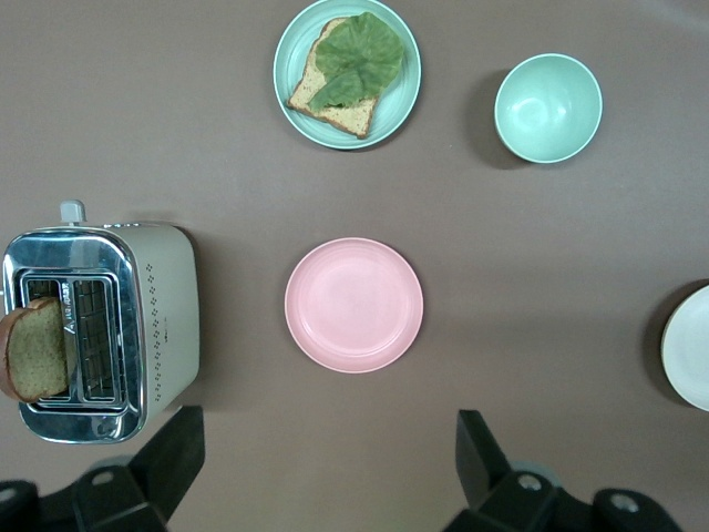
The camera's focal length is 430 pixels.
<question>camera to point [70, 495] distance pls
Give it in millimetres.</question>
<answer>102 millimetres</answer>
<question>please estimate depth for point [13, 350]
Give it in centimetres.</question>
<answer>43.3 centimetres</answer>
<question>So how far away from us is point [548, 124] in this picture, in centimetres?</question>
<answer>58.3 centimetres</answer>
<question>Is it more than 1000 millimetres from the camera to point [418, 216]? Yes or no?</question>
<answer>No</answer>
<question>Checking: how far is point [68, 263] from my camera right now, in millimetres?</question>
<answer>467 millimetres</answer>
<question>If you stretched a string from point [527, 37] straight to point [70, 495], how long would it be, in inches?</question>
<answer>26.7 inches</answer>
